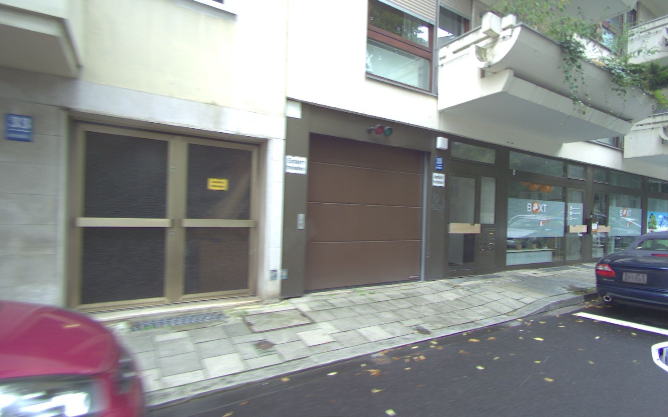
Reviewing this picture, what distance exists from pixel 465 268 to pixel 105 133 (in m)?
6.66

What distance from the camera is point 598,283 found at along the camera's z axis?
17.5ft

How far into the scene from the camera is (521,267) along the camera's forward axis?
27.1 feet

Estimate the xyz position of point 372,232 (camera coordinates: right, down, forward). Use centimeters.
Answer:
(64, 37, 616)

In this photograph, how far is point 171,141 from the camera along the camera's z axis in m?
4.42

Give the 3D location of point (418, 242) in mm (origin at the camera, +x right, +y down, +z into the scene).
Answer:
(1621, 599, 6752)

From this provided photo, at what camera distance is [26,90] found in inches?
136

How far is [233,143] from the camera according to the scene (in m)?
4.88

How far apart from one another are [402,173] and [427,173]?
1.70 ft

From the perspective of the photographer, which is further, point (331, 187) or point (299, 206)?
point (331, 187)

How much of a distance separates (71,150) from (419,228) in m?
5.51

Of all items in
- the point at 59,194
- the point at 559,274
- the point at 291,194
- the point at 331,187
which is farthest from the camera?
the point at 559,274

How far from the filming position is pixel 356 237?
600 cm

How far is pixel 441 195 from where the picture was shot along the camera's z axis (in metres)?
6.78

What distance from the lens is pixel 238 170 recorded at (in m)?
5.20

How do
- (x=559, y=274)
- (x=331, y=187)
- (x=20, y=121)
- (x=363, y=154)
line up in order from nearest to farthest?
(x=20, y=121) < (x=331, y=187) < (x=363, y=154) < (x=559, y=274)

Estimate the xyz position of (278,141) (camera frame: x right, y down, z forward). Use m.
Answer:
(-0.83, -0.95, 4.87)

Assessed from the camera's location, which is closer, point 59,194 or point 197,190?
point 59,194

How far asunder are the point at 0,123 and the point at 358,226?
15.3ft

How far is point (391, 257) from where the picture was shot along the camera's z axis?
21.0 ft

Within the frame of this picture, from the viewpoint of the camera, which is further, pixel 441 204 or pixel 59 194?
pixel 441 204

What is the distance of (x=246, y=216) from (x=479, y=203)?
18.7 ft

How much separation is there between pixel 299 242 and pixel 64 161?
2997 millimetres
